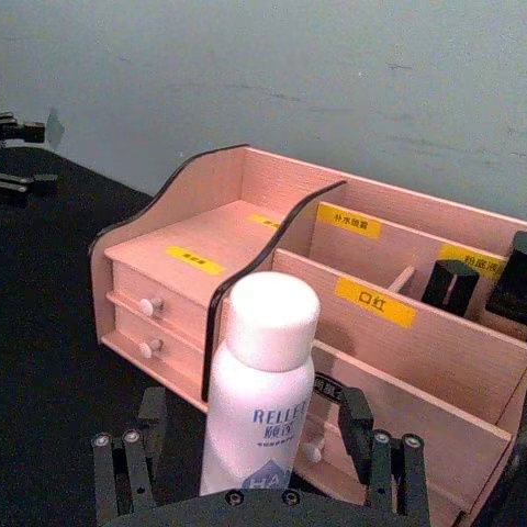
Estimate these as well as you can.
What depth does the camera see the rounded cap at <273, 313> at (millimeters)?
160mm
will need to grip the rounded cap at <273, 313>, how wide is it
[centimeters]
3.3cm
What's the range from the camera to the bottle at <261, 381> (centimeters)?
16.7cm
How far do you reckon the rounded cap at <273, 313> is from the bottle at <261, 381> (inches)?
1.1in
